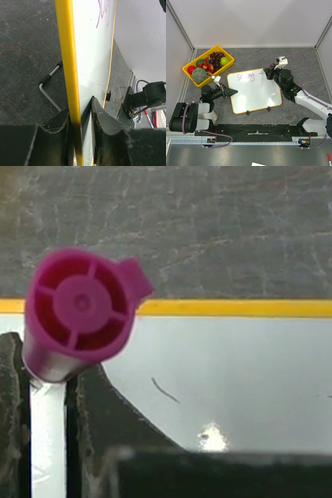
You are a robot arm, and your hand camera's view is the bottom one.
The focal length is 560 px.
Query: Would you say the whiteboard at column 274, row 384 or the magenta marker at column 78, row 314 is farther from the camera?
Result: The whiteboard
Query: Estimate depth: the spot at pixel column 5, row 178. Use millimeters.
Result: 493 millimeters
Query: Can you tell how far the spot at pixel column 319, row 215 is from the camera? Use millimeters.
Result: 414 millimeters
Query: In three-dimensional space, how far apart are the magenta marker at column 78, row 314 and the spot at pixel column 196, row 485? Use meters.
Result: 0.042 meters
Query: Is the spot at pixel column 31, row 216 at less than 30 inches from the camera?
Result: Yes
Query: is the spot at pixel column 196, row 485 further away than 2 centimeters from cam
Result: Yes
